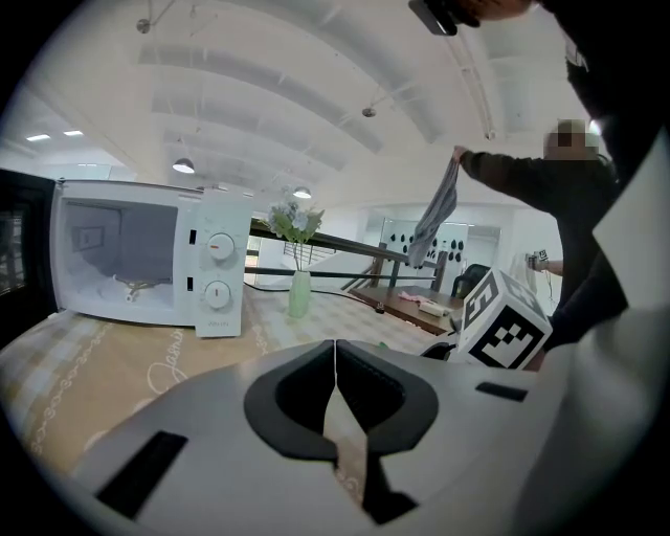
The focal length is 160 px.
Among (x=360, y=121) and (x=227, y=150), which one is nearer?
(x=360, y=121)

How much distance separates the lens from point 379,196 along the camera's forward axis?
3.553 metres

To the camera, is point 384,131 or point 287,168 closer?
point 384,131

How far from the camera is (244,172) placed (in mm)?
4438

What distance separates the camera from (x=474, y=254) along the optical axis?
346.3 cm

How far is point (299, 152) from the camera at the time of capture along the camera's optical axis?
147.37 inches

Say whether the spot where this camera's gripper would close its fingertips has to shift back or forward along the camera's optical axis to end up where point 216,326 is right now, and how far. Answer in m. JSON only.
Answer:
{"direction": "forward", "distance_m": 0.114}

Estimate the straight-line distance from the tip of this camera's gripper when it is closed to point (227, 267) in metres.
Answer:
0.212

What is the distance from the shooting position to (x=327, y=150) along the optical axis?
142.63 inches

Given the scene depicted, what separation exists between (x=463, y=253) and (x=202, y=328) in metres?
5.019

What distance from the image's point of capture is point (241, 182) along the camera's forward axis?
4.919 m

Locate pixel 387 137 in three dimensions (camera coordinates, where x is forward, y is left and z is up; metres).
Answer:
(2.854, -1.180, 2.832)

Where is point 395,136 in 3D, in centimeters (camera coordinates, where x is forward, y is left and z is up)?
(277.9, -132.5, 282.0)

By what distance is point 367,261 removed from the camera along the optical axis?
3.480 m

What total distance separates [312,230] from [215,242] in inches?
9.57

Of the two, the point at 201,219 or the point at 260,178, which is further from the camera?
the point at 260,178

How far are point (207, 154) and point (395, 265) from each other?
5.686 meters

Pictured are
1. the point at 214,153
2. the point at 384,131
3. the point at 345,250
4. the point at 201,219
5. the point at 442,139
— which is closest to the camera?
the point at 201,219

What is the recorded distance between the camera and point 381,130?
269.6 centimetres

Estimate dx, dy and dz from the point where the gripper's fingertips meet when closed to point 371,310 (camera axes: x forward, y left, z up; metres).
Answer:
(0.469, -0.130, -0.117)

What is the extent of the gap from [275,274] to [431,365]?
79.4cm

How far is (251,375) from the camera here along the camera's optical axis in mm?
60

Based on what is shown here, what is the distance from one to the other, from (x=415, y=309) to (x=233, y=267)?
0.781m

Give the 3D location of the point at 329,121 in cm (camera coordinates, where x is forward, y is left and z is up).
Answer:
(266.8, 10.9, 302.9)

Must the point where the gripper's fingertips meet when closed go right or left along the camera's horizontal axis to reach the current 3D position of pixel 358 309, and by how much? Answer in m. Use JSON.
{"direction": "right", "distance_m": 0.080}

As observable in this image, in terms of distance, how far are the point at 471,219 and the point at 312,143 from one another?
4.501 m

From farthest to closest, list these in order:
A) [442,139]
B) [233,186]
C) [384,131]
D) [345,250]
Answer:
[233,186] > [384,131] > [442,139] > [345,250]
